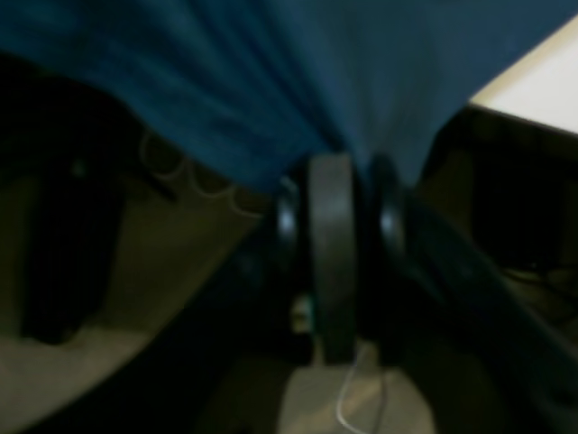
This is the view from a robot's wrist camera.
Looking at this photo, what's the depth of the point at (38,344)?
Approximately 37.6 inches.
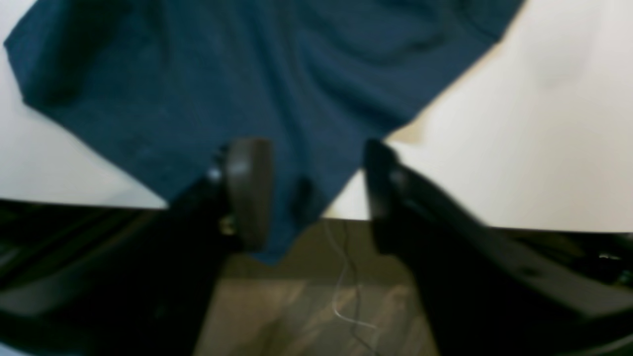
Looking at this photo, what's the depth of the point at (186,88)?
Approximately 4.8 inches.
